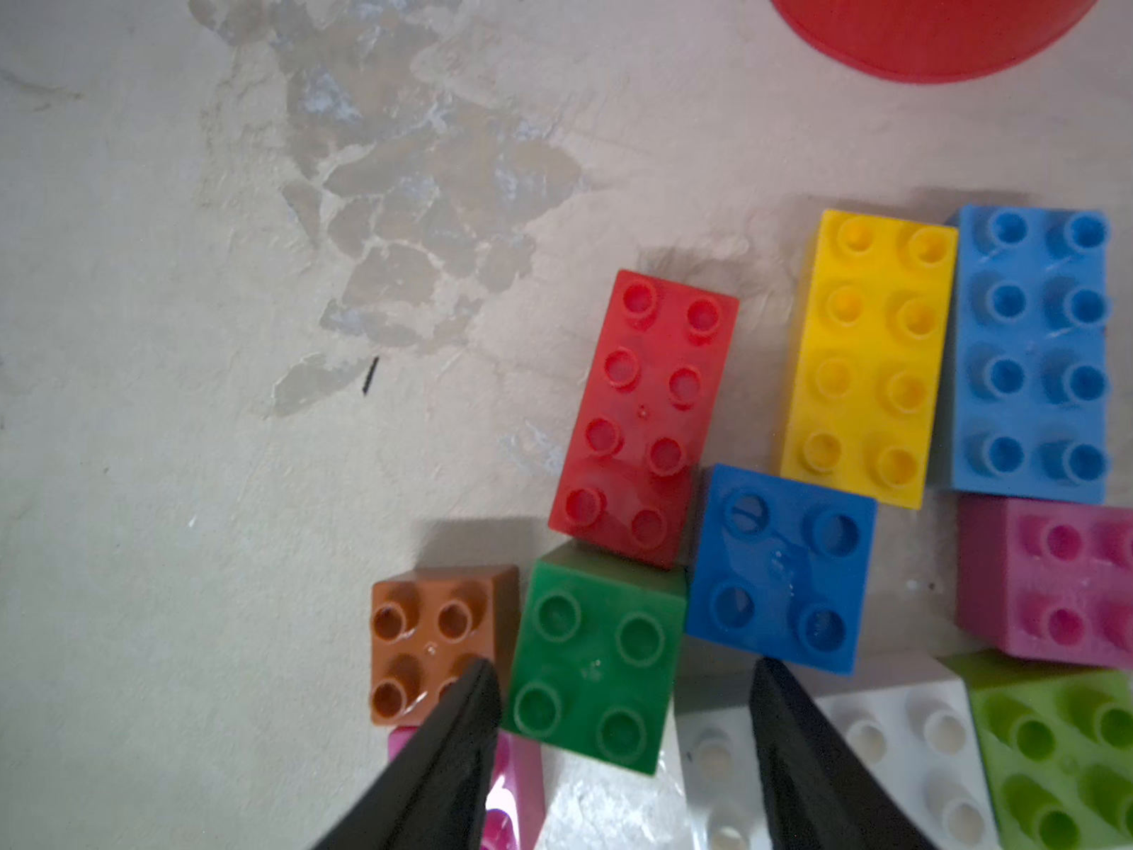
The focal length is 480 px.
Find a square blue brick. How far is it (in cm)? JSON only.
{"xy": [779, 567], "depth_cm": 9.3}
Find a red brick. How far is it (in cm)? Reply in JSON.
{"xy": [644, 420], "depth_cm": 11.8}
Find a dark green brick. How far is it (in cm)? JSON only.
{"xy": [595, 656], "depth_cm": 9.2}
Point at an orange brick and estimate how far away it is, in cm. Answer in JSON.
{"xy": [431, 639], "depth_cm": 11.8}
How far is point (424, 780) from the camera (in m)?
0.07
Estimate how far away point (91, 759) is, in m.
0.14
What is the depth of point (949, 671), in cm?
10.9
